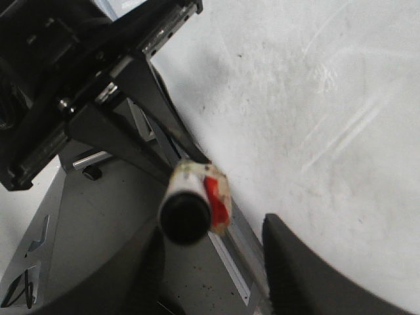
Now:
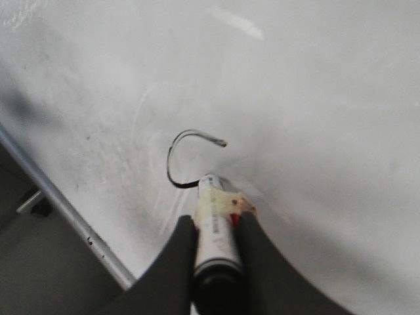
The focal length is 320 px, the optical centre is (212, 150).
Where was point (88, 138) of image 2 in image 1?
[240, 55]
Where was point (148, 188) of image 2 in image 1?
[305, 114]
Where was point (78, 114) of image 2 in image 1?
[238, 29]
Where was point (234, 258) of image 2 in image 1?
on the gripper
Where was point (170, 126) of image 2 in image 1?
[371, 39]
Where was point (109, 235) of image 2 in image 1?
[226, 165]
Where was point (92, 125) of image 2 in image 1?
[252, 41]
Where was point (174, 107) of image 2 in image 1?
[387, 17]
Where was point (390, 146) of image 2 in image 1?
out of view
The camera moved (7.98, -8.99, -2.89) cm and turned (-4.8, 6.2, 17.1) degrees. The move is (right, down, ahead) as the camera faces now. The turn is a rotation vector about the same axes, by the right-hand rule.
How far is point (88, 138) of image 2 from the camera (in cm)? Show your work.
Same point in image 1: (240, 55)
Lens distortion: small
Corrected for the turn = (240, 55) rotated by (4.8, -6.2, -17.1) degrees = (172, 26)
Disparity in y = 26 - 138 = -112 px
Pixels from centre = 26 - 150 = -124 px
Depth = (focal length · move down - pixels from centre · move ahead) / disparity = (320 · (-8.99) - (-124) · (-2.89)) / (-112) = (-2876.8 - 358.36) / (-112) = -3235.16 / (-112) = 28.9 cm
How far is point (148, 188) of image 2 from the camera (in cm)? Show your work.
Same point in image 1: (305, 114)
Lens distortion: small
Corrected for the turn = (305, 114) rotated by (4.8, -6.2, -17.1) degrees = (252, 67)
Disparity in y = 67 - 188 = -121 px
Pixels from centre = 67 - 150 = -83 px
Depth = (focal length · move down - pixels from centre · move ahead) / disparity = (320 · (-8.99) - (-83) · (-2.89)) / (-121) = (-2876.8 - 239.87) / (-121) = -3116.67 / (-121) = 25.8 cm
